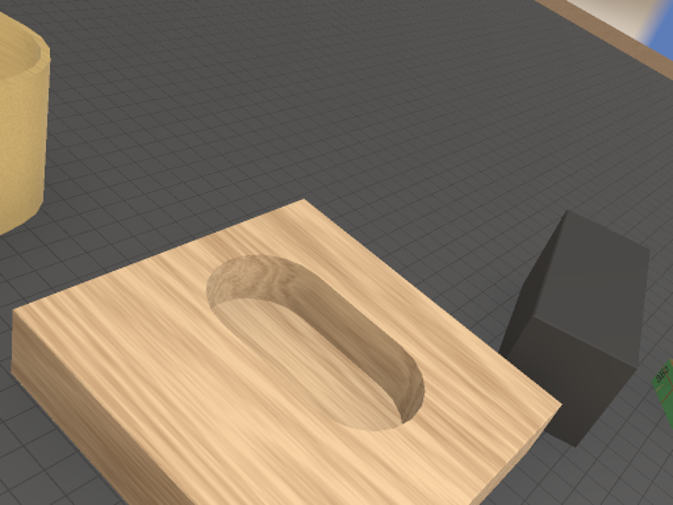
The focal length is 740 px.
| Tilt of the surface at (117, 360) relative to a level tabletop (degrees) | 0° |
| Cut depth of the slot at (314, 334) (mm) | 26 mm |
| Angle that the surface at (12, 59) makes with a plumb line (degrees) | 0° |
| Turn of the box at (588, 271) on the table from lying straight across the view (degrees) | 66° |
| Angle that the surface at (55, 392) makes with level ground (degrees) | 90° |
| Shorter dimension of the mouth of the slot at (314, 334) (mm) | 53 mm |
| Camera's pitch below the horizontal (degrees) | 37° |
